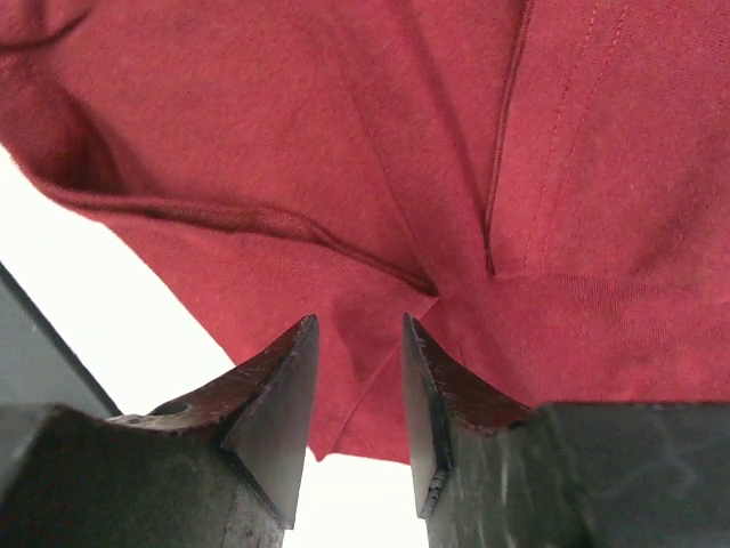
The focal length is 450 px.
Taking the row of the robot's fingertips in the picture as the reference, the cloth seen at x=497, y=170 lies above it.
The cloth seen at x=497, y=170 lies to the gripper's right.
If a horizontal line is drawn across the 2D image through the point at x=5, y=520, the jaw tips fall above it.
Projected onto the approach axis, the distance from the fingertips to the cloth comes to 3 cm.
